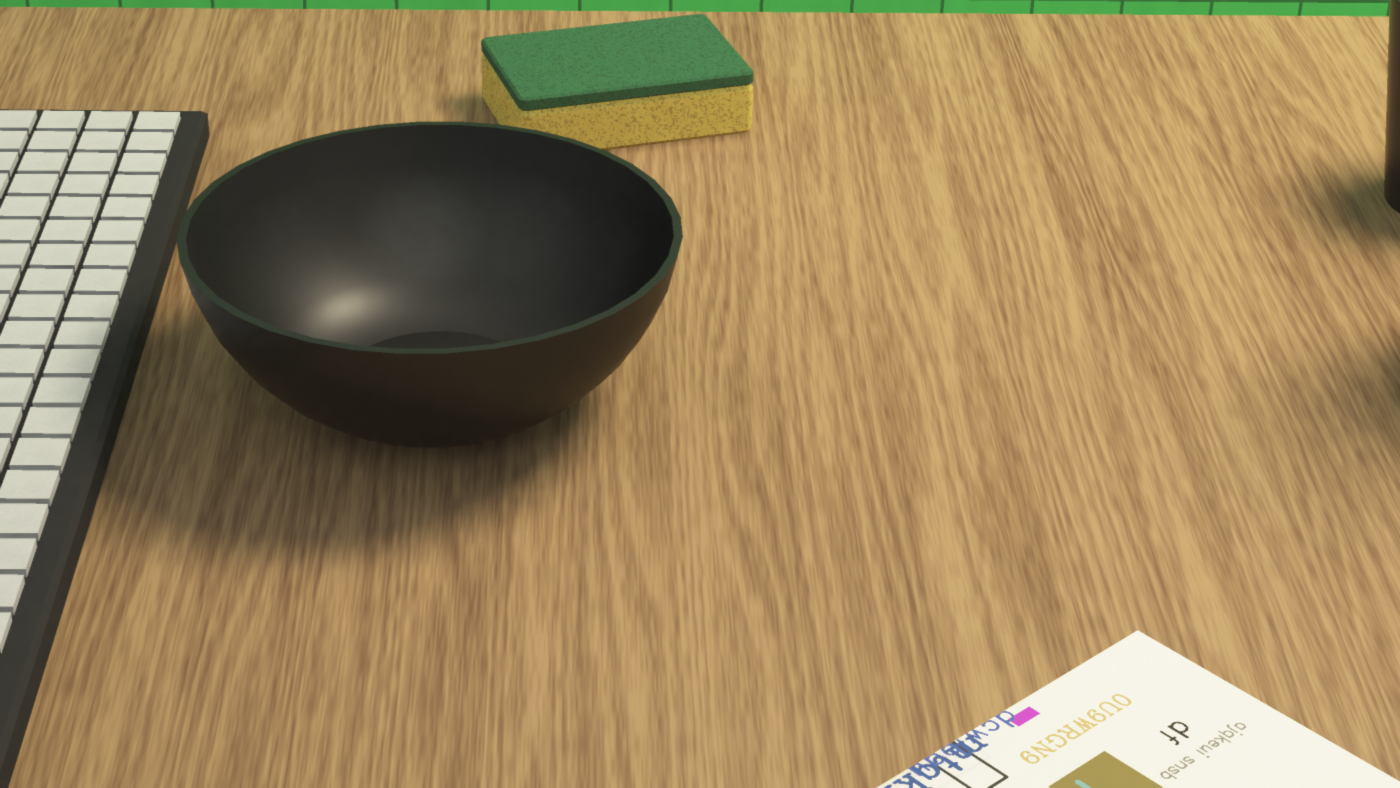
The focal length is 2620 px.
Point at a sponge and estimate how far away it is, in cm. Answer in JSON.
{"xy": [620, 82], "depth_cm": 105.7}
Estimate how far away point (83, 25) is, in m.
1.164
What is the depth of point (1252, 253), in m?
1.002
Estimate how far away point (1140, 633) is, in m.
0.788
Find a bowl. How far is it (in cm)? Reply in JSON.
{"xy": [431, 275], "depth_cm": 94.1}
